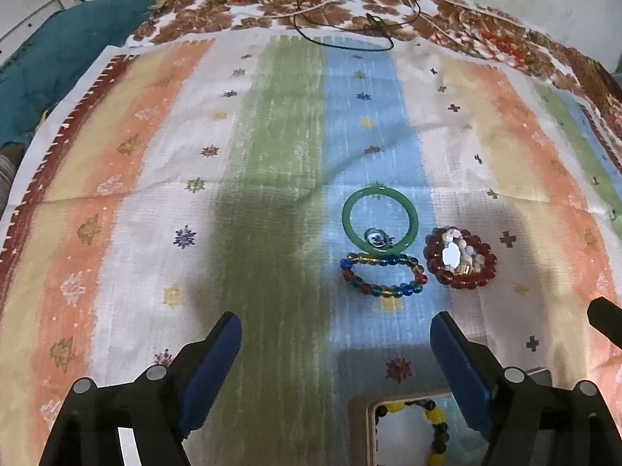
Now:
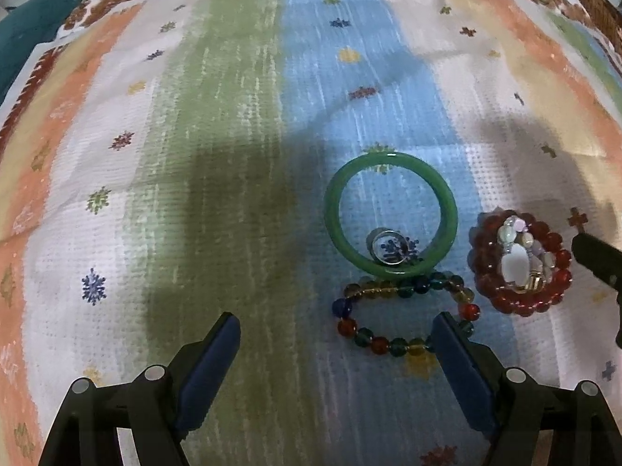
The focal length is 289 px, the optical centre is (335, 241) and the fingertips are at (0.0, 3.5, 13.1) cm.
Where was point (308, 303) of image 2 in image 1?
[328, 261]
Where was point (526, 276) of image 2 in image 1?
[458, 262]
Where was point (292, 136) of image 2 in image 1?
[327, 171]
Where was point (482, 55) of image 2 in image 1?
[458, 127]
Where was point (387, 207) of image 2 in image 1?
[378, 217]
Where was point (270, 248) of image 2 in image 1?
[309, 230]
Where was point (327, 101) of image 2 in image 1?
[350, 153]
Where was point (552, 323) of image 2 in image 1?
[480, 298]
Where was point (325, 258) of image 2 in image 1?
[340, 240]
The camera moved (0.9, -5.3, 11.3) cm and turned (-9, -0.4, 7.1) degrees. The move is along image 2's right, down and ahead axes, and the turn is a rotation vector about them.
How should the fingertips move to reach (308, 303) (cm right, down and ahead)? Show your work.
Match in image 1: (328, 261)
Lens distortion: small
Without the rotation = (328, 261) rotated by (9, 0.4, -7.1) degrees = (330, 216)
Parallax in y = 216 − 303 = -87 px
Pixels from centre = 216 − 241 = -25 px
Depth = (focal length × move down − pixels from centre × move ahead) / parallax = (289 × (-5.3) − (-25) × 11.3) / (-87) = (-1531.7 − (-282.5)) / (-87) = -1249.2 / (-87) = 14.4 cm
Right of the camera = (x − centre x) × depth / focal length = (308 − 335) × 14.4 / 289 = -1.3 cm
Down from the camera = (y − centre y) × depth / focal length = (303 − 241) × 14.4 / 289 = 3.1 cm
Offset = (right, down, depth) − fingertips = (-1.3, 3.1, 14.4) − (0.0, 3.5, 13.1) = (-1.3, -0.4, 1.3) cm
Between the fingers? maybe
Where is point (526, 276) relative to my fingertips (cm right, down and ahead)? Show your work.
Match in image 1: (458, 262)
Lens distortion: too large to triangulate
Estimated depth ≈ 13.3 cm
Right of the camera ≈ 10.5 cm
Down from the camera ≈ 1.9 cm
Offset = (right, down, depth) − fingertips = (10.5, 1.9, 13.3) − (0.0, 3.5, 13.1) = (10.5, -1.6, 0.2) cm
Between the fingers? no
